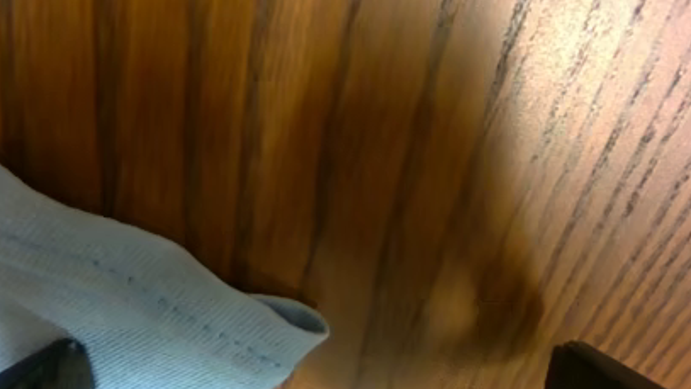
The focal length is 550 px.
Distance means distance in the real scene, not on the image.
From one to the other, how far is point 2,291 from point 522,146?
3.22 inches

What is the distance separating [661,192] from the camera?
0.090m

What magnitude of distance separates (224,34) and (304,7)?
0.42 inches

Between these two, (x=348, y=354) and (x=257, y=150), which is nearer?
(x=257, y=150)

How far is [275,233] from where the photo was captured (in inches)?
3.39

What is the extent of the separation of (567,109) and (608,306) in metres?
0.043

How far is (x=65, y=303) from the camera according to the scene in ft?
0.280

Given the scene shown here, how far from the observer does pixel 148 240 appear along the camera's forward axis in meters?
0.082

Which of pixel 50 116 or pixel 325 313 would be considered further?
pixel 325 313

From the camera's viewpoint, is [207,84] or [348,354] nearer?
[207,84]

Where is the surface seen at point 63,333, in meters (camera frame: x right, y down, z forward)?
(-0.046, 0.023, 0.089)

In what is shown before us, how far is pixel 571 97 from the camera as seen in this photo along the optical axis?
0.079 metres

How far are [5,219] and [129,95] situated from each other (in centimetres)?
2.7

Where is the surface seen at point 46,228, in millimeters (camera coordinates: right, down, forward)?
(-44, 5, 79)

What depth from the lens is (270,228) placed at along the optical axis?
0.085m

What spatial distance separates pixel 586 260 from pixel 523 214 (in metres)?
0.016

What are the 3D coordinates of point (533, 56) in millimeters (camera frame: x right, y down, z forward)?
(25, -19, 75)

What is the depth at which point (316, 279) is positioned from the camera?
0.302 feet

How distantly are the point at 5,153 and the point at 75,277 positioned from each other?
0.070ft

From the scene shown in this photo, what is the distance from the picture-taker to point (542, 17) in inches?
2.84

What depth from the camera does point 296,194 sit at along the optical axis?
0.083 metres
